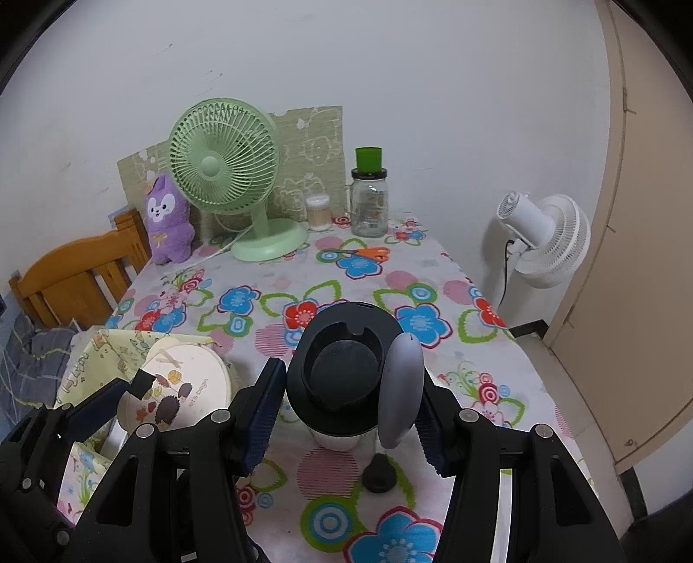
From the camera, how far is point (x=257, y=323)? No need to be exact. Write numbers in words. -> Fifteen inches
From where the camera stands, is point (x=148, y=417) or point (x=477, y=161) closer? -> Point (x=148, y=417)
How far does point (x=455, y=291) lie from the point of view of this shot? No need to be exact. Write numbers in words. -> Sixteen inches
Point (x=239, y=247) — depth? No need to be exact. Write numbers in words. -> Twenty-one inches
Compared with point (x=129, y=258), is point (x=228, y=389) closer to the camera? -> Yep
